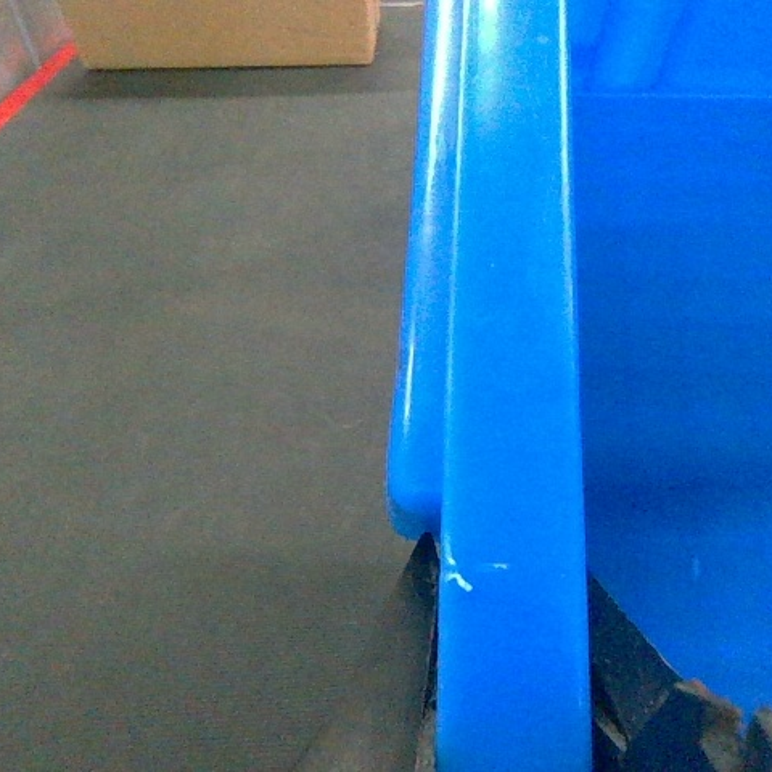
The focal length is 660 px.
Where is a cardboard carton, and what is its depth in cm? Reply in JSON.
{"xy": [221, 32], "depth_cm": 95.7}
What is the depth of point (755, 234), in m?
0.259
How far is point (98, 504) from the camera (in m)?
0.421
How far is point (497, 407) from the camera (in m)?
0.069
